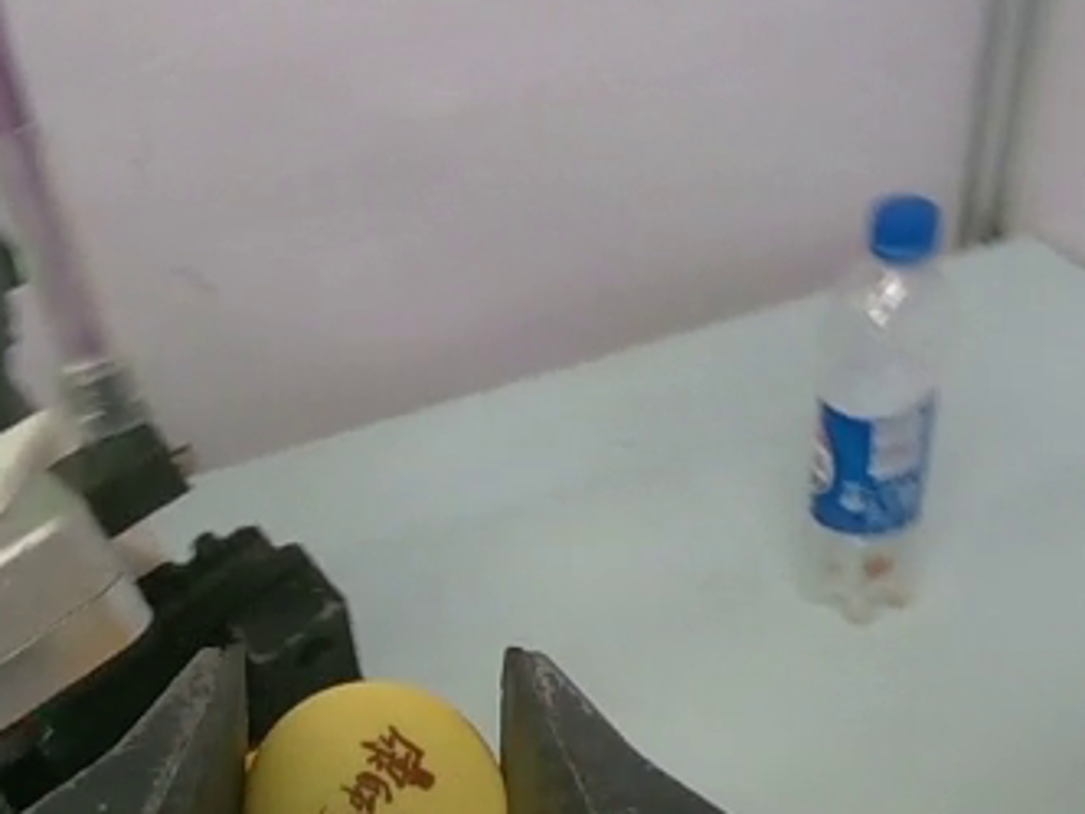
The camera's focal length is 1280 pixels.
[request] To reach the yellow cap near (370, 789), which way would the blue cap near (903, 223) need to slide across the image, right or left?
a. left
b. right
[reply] a. left
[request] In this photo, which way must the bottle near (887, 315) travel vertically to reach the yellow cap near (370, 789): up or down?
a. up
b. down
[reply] b. down
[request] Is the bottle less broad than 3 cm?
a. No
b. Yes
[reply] a. No
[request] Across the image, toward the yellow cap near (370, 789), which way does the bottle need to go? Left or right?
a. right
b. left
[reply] b. left
